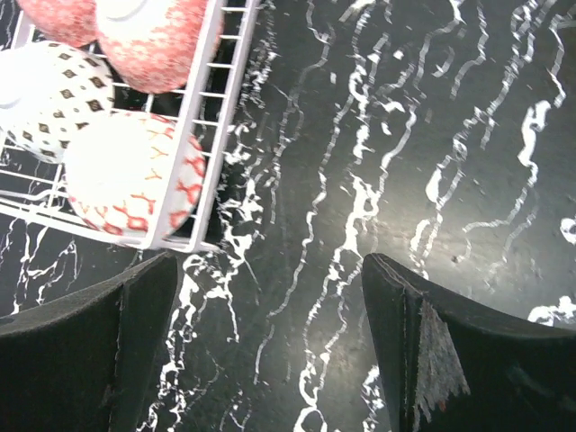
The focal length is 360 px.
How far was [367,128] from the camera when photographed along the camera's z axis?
1.011 feet

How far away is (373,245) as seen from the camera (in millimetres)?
295

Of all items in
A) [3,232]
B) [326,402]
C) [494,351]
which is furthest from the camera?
[3,232]

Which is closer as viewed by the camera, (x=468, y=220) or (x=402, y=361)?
(x=402, y=361)

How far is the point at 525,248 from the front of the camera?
0.867 feet

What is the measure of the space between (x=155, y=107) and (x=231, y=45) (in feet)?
0.335

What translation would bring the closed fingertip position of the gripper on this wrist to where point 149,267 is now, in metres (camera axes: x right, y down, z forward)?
(-0.039, 0.000, -0.030)

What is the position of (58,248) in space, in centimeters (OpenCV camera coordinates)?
(-25.2, 3.2, 38.4)

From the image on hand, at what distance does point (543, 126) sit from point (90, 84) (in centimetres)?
37.6

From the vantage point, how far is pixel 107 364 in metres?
0.088

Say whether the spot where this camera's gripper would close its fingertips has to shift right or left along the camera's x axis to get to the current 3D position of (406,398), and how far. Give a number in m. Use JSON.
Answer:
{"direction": "right", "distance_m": 0.042}

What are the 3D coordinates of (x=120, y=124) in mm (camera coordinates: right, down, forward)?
(-124, -70, 258)

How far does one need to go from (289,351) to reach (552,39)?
0.330m

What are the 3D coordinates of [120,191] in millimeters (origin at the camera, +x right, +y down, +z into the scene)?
(-119, -20, 250)

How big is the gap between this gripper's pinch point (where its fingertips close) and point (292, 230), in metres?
0.166

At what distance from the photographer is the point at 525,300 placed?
0.260m

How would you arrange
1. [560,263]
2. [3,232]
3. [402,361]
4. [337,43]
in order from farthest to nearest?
[3,232], [337,43], [560,263], [402,361]

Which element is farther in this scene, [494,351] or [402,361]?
[402,361]

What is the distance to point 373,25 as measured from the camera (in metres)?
0.318

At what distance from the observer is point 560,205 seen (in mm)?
262

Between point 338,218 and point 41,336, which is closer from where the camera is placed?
point 41,336

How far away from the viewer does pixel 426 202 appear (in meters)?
0.288

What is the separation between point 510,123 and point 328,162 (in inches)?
5.79

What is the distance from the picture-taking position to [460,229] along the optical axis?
0.913ft

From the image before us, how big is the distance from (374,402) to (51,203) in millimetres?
386

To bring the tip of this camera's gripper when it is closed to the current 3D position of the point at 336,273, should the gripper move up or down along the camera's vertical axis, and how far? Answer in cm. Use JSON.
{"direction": "down", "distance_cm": 2.9}

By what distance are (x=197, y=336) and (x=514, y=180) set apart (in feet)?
0.981
